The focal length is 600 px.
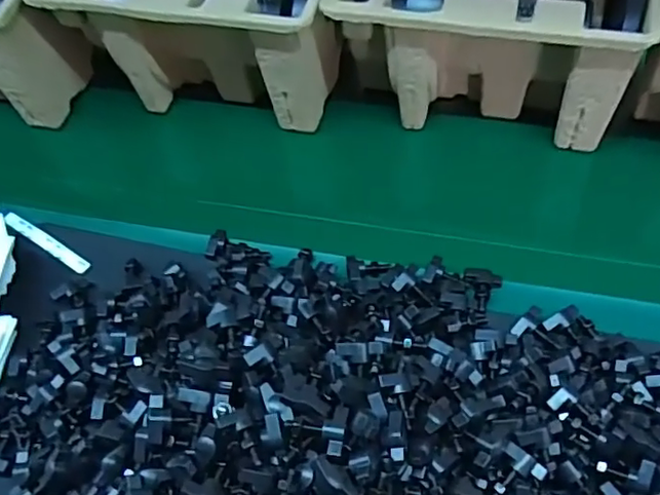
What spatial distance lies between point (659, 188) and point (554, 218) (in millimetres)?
85

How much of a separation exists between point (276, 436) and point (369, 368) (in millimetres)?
67

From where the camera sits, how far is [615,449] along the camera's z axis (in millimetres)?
302

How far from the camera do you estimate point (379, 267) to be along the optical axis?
421mm

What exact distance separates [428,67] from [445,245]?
0.177 meters

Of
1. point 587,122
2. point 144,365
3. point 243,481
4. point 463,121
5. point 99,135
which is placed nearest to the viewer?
point 243,481

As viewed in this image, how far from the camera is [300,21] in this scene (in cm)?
44.0

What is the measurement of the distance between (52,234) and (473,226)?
1.156ft

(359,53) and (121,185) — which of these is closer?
(359,53)

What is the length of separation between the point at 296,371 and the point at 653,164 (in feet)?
1.179

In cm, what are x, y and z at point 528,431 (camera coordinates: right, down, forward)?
(10.9, 10.1, 30.9)

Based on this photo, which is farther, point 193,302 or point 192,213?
point 192,213

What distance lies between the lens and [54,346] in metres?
0.392

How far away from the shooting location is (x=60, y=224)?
19.30 inches

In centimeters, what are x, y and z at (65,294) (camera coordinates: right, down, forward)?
(-18.2, 3.6, 42.4)

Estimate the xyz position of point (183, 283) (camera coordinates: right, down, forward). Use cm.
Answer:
(-10.0, 2.8, 42.1)

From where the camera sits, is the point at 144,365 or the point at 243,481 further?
the point at 144,365

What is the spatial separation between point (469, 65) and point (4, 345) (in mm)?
393

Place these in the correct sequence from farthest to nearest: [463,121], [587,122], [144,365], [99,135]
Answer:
[99,135]
[463,121]
[587,122]
[144,365]

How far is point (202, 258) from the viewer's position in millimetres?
442

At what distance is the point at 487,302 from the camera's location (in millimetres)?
397

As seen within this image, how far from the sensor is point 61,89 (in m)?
0.561

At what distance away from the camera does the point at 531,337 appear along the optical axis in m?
0.367
